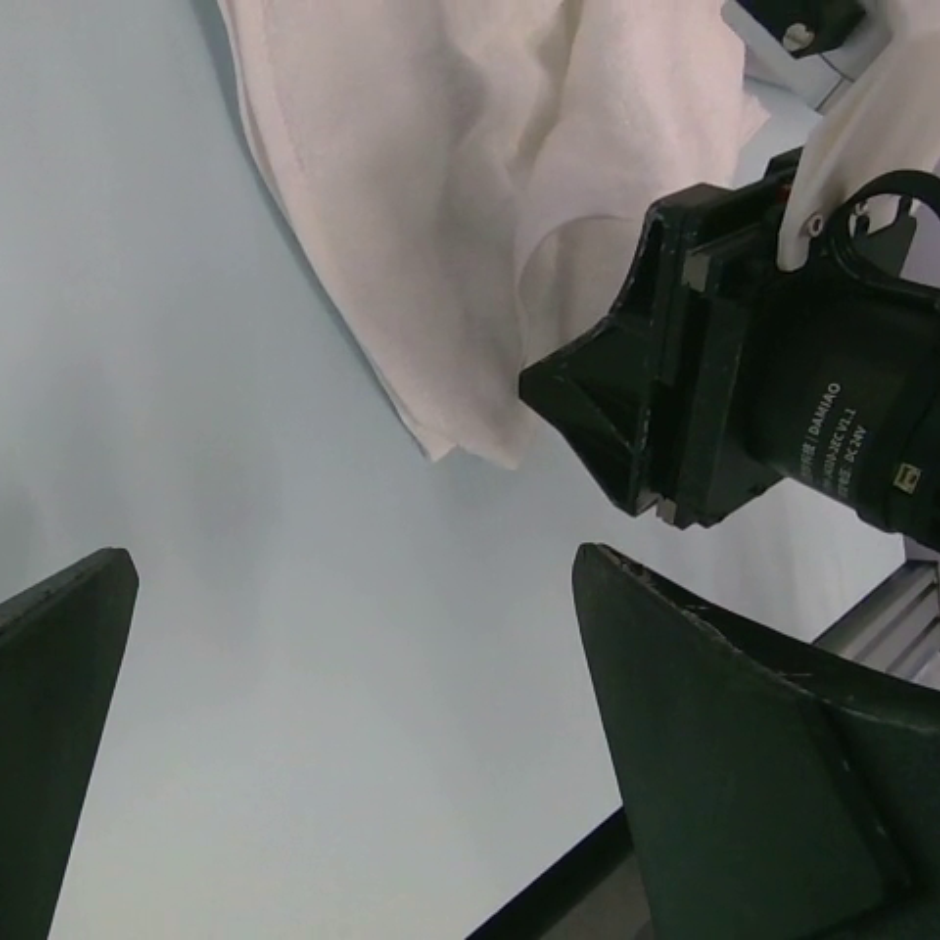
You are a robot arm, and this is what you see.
Q: which way to nudge the arm for the white towel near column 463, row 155, left or right
A: right
Q: gripper pushed 20 in where it points... still short of the white towel? Reply YES or NO.
A: NO
